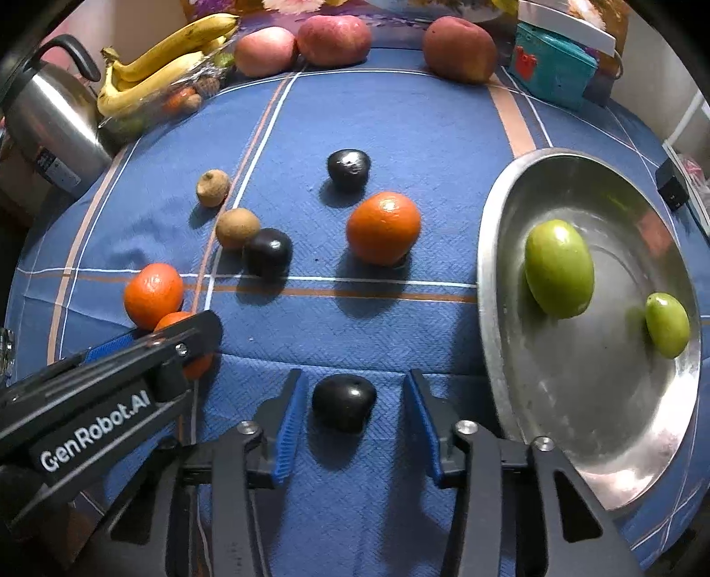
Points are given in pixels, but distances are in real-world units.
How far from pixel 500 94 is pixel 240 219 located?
0.868ft

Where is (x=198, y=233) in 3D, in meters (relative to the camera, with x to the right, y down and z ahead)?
(-0.106, -0.039, 0.162)

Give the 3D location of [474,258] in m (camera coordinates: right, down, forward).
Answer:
(0.066, -0.017, 0.140)

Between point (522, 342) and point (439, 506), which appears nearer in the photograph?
point (439, 506)

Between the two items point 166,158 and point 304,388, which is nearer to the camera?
point 304,388

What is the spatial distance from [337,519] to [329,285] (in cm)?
12.3

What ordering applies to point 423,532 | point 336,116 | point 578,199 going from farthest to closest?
1. point 336,116
2. point 578,199
3. point 423,532

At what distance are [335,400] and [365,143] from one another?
0.164 meters

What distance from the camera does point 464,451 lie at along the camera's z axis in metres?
0.064

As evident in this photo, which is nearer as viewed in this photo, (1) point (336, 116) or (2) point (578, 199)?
(2) point (578, 199)

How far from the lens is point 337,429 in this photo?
10.7cm

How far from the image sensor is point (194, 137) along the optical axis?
0.667ft

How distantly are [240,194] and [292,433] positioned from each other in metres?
0.154

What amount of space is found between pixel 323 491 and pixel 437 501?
0.057 meters

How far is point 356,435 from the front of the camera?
0.380 ft

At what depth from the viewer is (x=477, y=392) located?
11.7 cm

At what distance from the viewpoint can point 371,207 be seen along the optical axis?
0.118 metres

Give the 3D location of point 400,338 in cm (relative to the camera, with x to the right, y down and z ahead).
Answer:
(2.2, 2.4, 12.9)

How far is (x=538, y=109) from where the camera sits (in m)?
0.187

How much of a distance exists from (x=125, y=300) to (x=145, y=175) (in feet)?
0.535

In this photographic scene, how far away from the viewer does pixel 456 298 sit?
134 mm

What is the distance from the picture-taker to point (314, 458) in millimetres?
113

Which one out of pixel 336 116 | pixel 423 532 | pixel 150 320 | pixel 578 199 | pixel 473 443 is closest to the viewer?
pixel 473 443
